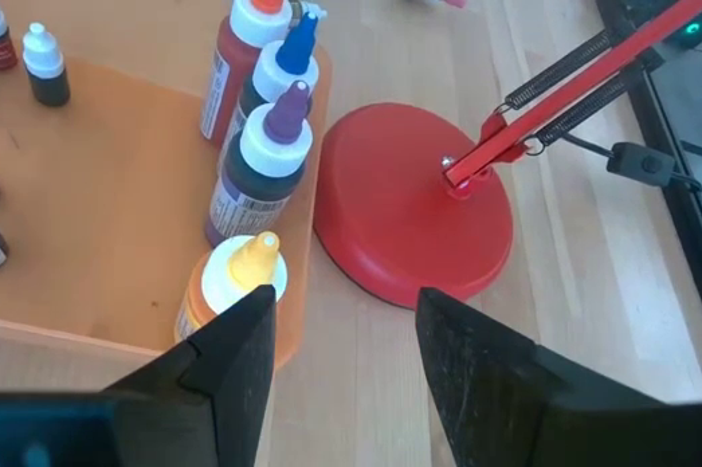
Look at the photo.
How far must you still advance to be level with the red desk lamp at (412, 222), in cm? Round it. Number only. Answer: 16
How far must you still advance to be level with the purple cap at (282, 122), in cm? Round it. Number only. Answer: 7
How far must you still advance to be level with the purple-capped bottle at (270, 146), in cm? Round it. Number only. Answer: 7
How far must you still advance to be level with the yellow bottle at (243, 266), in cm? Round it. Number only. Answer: 3
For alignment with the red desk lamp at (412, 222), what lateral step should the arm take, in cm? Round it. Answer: right 6
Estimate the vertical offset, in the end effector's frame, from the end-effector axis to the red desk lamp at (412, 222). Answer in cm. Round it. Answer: down 3
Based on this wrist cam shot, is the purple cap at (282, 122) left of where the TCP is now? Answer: yes
